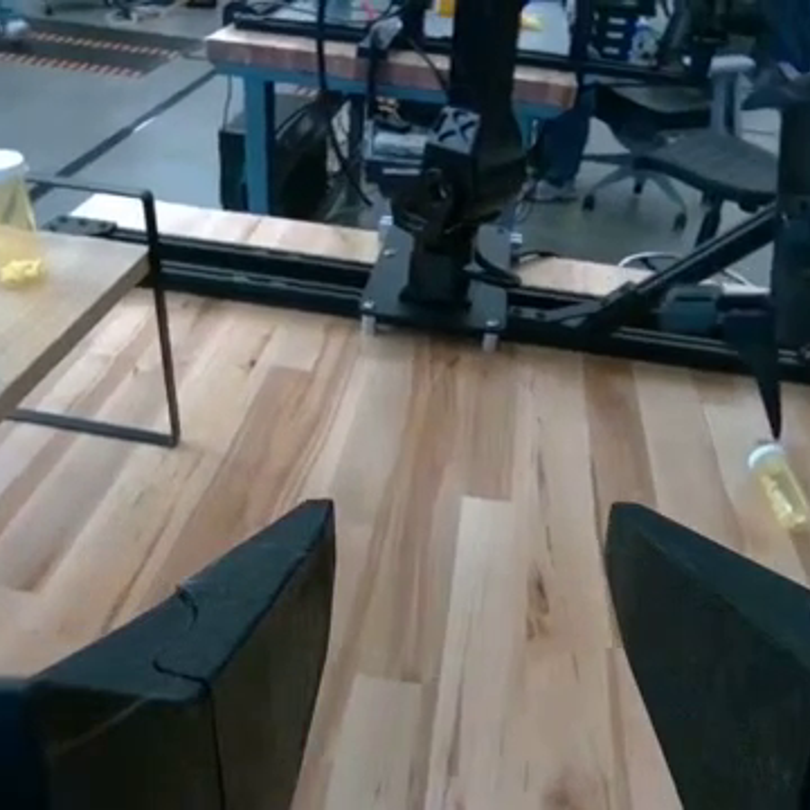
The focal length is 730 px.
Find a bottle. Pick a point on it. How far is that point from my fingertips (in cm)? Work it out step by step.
Where the fingertips would meet: at (486, 538), depth ~ 11.0 cm
Bottle: at (781, 487), depth ~ 50.5 cm
Ahead = object depth - fingertip depth = 50.5 - 11.0 = 39.5 cm
Right of the fingertips ~ 24.3 cm
Down from the fingertips ~ 3.4 cm
Distance = sqrt(ahead**2 + right**2 + down**2) = sqrt(39.5**2 + 24.3**2 + 3.4**2) = 46.5 cm
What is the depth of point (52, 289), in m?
0.366
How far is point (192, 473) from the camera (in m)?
0.476
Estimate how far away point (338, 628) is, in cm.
39.2
